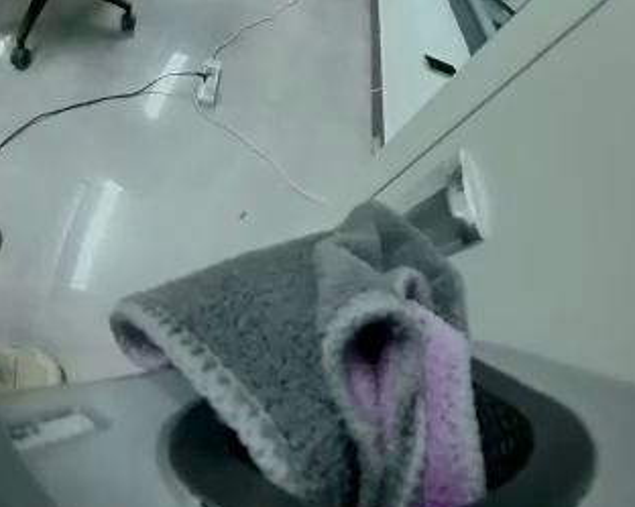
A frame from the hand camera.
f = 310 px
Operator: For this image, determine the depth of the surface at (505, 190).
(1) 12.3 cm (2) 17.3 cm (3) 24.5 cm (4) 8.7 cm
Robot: 4
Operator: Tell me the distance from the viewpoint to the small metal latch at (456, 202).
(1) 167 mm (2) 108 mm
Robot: 2
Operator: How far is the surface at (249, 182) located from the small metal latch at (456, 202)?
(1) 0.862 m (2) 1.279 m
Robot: 1
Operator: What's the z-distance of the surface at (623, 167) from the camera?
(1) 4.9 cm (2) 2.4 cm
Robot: 1
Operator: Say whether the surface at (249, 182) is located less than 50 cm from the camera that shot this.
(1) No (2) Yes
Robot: 1
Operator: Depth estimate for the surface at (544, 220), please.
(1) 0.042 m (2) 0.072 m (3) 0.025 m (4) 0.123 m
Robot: 2
